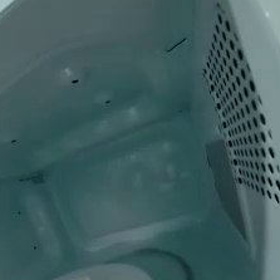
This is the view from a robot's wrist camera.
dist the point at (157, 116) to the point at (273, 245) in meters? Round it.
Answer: about 0.22m
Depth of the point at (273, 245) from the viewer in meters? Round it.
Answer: about 0.06m
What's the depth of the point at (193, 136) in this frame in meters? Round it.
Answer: about 0.27m
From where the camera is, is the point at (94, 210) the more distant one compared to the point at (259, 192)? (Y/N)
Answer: Y
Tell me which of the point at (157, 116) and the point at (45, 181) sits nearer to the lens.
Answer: the point at (157, 116)
